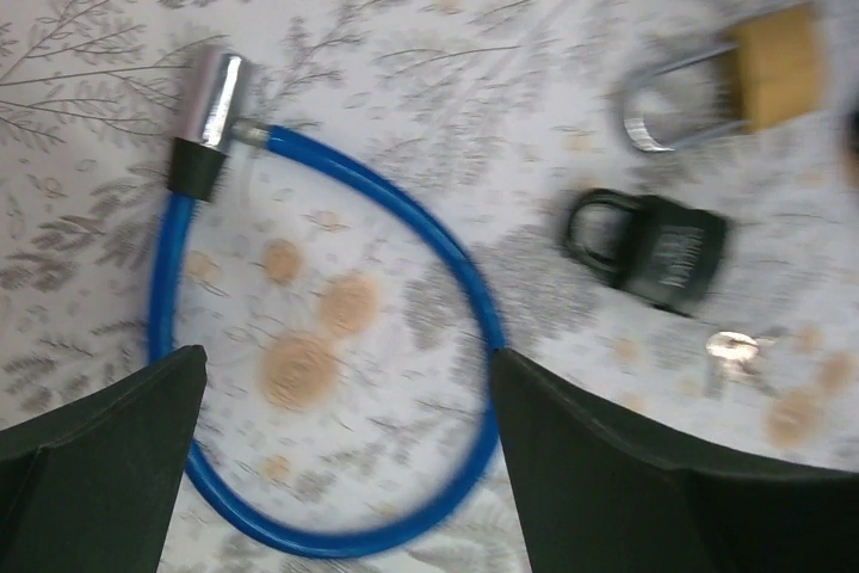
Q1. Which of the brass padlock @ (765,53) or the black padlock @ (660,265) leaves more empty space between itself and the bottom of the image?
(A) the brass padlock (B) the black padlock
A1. A

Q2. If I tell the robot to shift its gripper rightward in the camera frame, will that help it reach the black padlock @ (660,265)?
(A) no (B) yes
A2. B

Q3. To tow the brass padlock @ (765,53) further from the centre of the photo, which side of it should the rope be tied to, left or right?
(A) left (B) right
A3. B

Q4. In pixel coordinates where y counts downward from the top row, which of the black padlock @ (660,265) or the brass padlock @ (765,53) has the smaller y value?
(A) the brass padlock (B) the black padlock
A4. A

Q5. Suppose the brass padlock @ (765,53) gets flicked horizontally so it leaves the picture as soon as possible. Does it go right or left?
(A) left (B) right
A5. B

